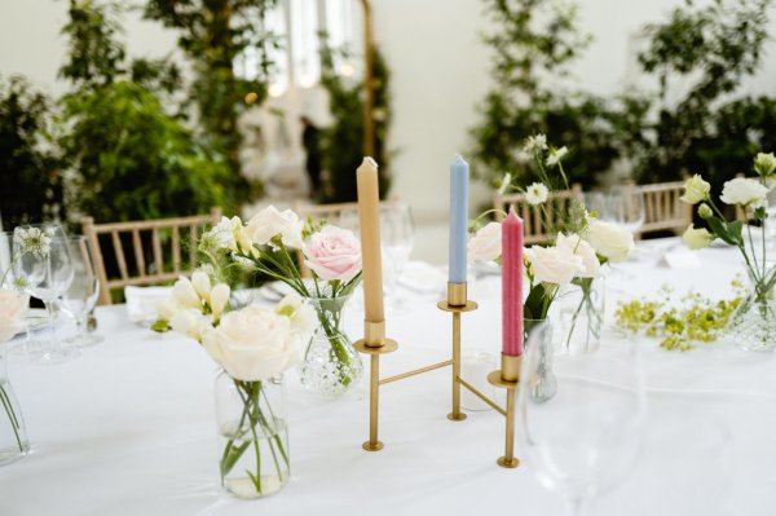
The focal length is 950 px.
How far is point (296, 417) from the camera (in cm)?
109.3
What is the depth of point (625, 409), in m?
0.742
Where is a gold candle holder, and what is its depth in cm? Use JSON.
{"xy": [457, 309], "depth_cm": 99.0}
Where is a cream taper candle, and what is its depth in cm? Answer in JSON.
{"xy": [370, 239], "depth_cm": 93.7}
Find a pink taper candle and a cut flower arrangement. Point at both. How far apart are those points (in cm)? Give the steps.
Pink taper candle: at (512, 285), depth: about 89.6 cm
Cut flower arrangement: at (245, 374), depth: about 84.5 cm
Offset across the image: about 25.6 cm
Depth offset = 89.6 - 84.5 = 5.1 cm
Total distance = sqrt(offset across the image^2 + depth offset^2) = sqrt(25.6^2 + 5.1^2) = 26.1 cm
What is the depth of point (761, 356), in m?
1.231
